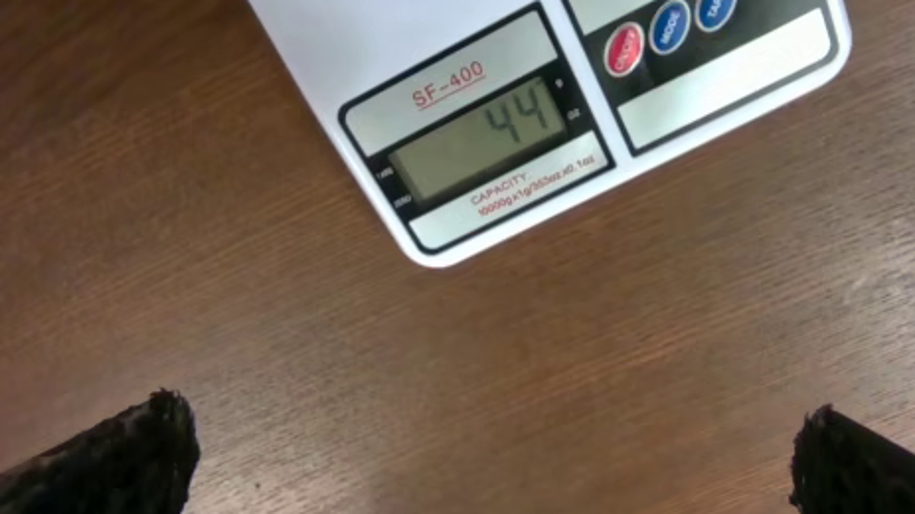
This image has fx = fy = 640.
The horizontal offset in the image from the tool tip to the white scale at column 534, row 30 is 8 mm right.
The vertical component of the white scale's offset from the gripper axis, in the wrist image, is 38 mm up.
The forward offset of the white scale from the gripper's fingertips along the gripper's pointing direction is 119 mm.
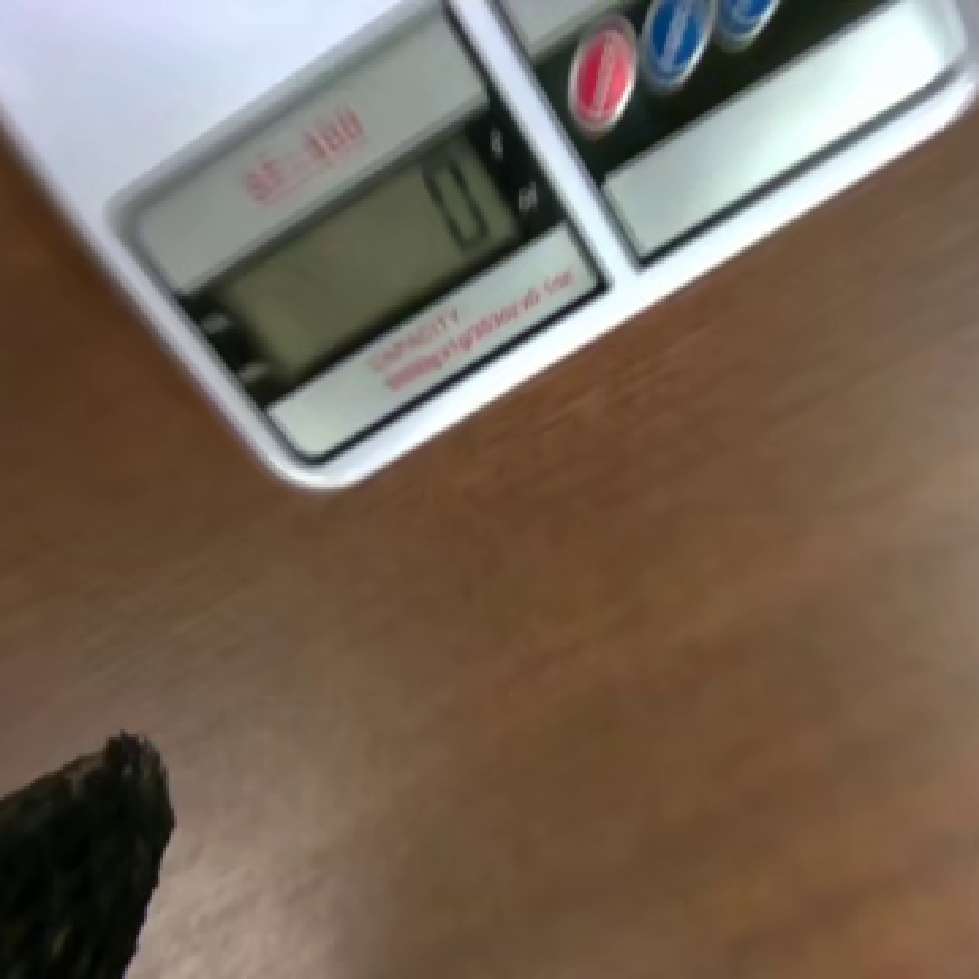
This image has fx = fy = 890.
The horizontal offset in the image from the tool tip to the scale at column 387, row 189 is 36 mm left.
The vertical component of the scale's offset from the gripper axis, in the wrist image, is 52 mm up.
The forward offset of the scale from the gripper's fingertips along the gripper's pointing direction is 90 mm.
